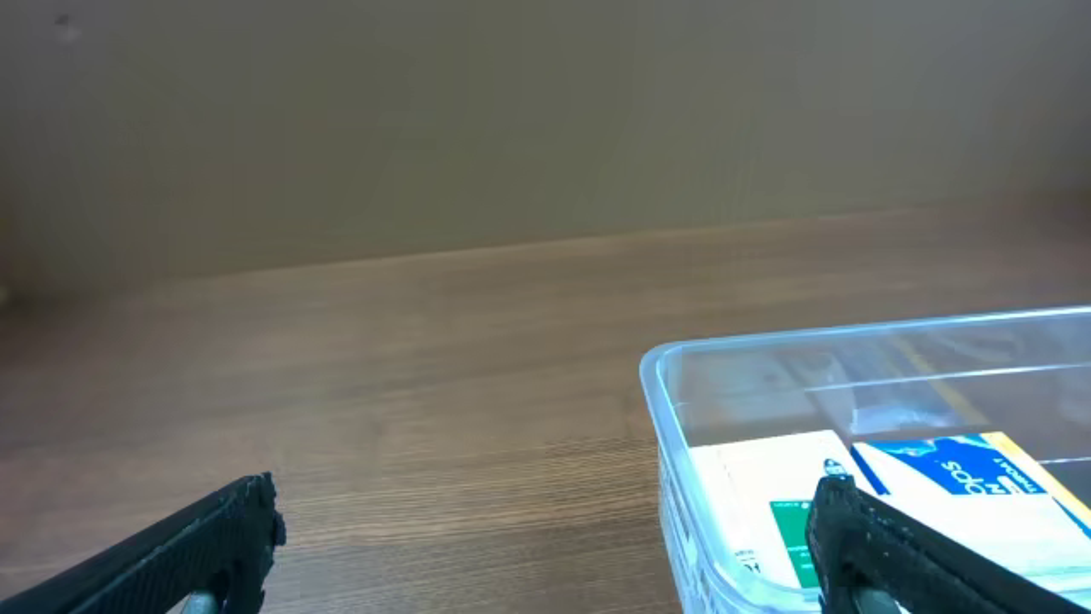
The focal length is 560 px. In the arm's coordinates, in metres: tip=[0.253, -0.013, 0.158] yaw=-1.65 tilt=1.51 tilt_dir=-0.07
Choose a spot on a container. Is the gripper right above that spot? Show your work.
Container: pixel (975, 374)
Spot straight below the gripper: below the image
Offset right in the image ≈ 0.218 m
Offset up in the image ≈ 0.170 m
Image right, in the arm's axes = (cos(yaw), sin(yaw)) = (cos(-1.65), sin(-1.65)) = (-0.079, -0.997)
Image up, in the arm's axes = (-sin(yaw), cos(yaw)) = (0.997, -0.079)
Move = offset right × image right + offset up × image up = 0.218 × (-0.079, -0.997) + 0.170 × (0.997, -0.079) = (0.152, -0.231) m
New position = tip + move = (0.253, -0.013) + (0.152, -0.231) = (0.405, -0.244) m
Distance to move = √(0.152² + (-0.231)²) = 0.277 m
Lined up (within 0.02 m)? 0.277 ≥ 0.02, so no
